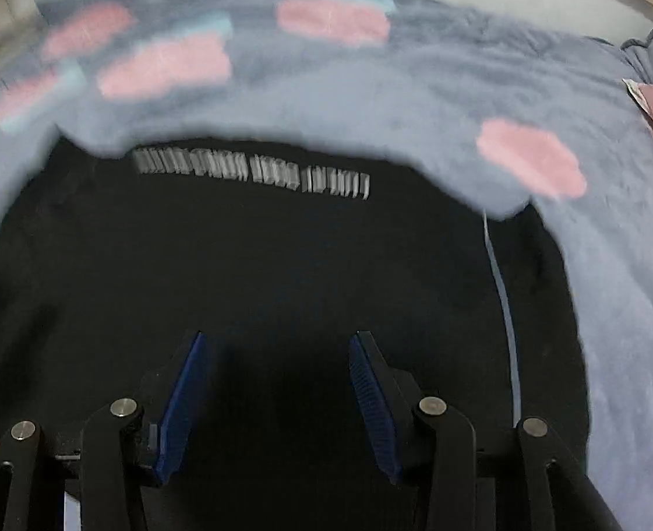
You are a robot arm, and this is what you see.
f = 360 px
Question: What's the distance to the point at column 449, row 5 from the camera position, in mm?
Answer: The camera is 576mm from the point at column 449, row 5.

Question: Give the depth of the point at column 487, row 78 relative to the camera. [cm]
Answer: Roughly 46.2cm from the viewpoint.

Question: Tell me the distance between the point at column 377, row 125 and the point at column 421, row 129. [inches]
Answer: ~2.1in

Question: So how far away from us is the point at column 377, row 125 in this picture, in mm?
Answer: The camera is 387mm from the point at column 377, row 125.

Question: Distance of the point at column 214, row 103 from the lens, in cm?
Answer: About 40.9cm from the camera.

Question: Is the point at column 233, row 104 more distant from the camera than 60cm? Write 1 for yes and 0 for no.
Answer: 0

